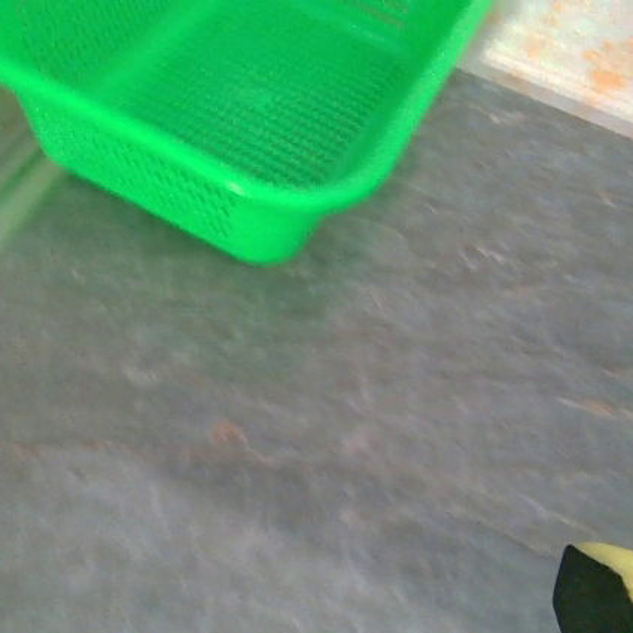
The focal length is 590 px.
Prompt: What lateral correction lines the TCP up with the green basket at [240, 118], in inches?
Response: left by 0.8 inches

Prompt: What's the approach-axis offset to the green basket at [240, 118] from the fingertips, in inches?
Response: approximately 16.1 inches

